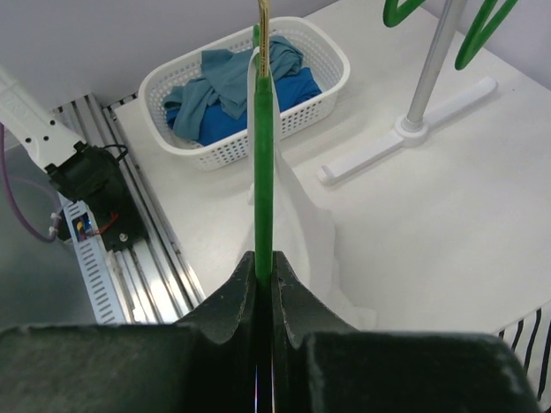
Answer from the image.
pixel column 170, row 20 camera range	736 mm.
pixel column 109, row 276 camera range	538 mm.
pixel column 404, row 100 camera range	651 mm.
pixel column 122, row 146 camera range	622 mm.
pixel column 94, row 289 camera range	530 mm.
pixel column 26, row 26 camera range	615 mm.
